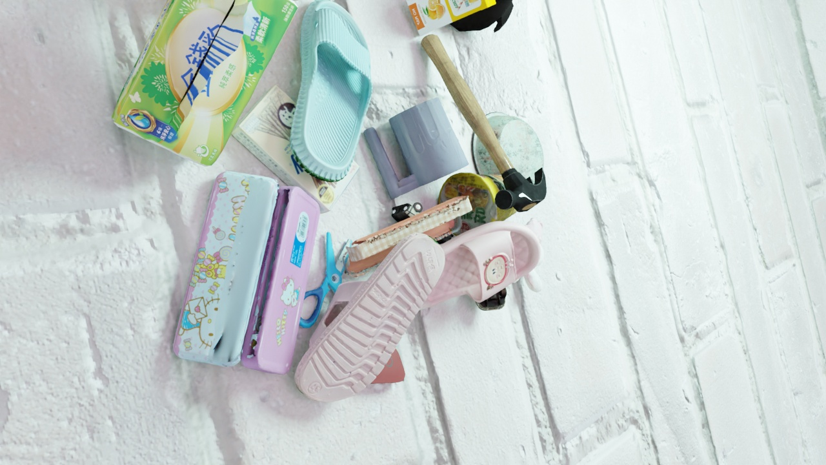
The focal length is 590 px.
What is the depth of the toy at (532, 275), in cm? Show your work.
Opposite edges: (534, 217), (533, 291)
Actual size across the view ≈ 12.1 cm
Apparent size = sqrt((534 - 533)^2 + (291 - 217)^2) = 74 px
Depth = focal length * actual size / apparent size = 590 * 12.1 / 74 = 96.5 cm
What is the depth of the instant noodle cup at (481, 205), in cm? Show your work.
Opposite edges: (442, 202), (498, 176)
Actual size across the view ≈ 9.3 cm
Apparent size = sqrt((498 - 442)^2 + (202 - 176)^2) = 62 px
Depth = focal length * actual size / apparent size = 590 * 9.3 / 62 = 88.5 cm
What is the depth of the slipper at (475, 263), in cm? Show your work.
Opposite edges: (424, 301), (537, 289)
Actual size across the view ≈ 15.7 cm
Apparent size = sqrt((537 - 424)^2 + (301 - 289)^2) = 114 px
Depth = focal length * actual size / apparent size = 590 * 15.7 / 114 = 81.3 cm
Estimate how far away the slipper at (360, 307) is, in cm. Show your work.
Opposite edges: (421, 234), (317, 401)
Actual size across the view ≈ 24.0 cm
Apparent size = sqrt((421 - 317)^2 + (401 - 234)^2) = 197 px
Depth = focal length * actual size / apparent size = 590 * 24.0 / 197 = 71.9 cm
